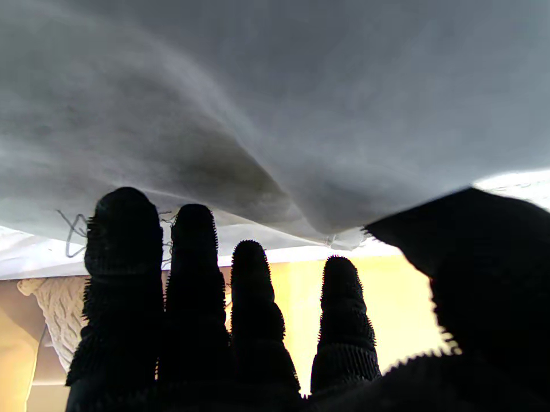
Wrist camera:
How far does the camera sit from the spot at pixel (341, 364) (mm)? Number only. 100
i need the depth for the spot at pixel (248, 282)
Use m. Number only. 0.127
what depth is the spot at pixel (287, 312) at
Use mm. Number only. 425
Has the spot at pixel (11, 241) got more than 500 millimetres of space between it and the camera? No.
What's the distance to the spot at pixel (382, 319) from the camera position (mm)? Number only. 426
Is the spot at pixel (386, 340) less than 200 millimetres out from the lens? No.
